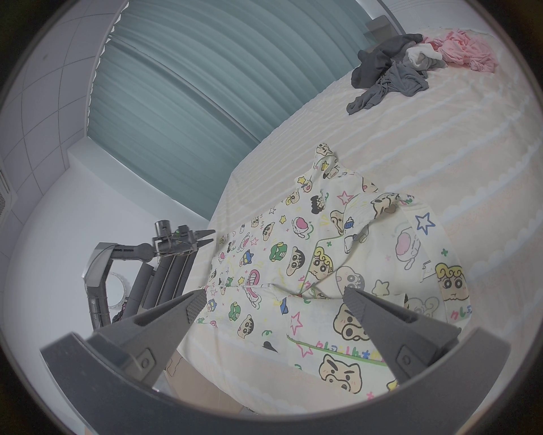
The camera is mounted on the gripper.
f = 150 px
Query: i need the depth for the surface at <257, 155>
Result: 100.2 cm
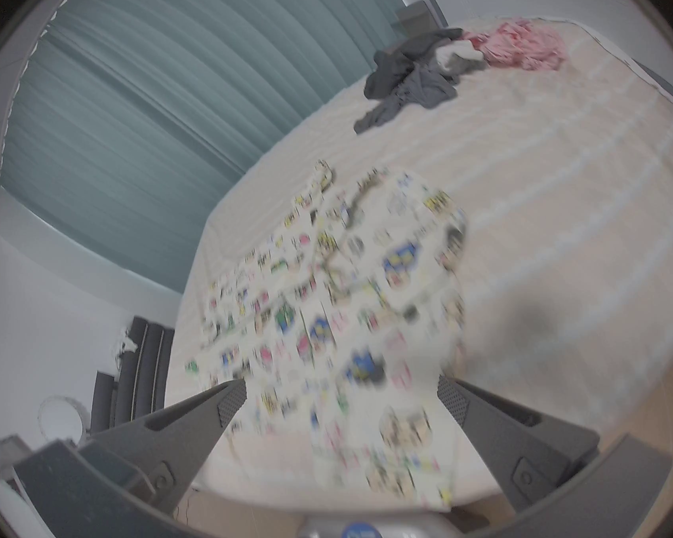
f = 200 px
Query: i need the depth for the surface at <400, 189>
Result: 27.9 cm
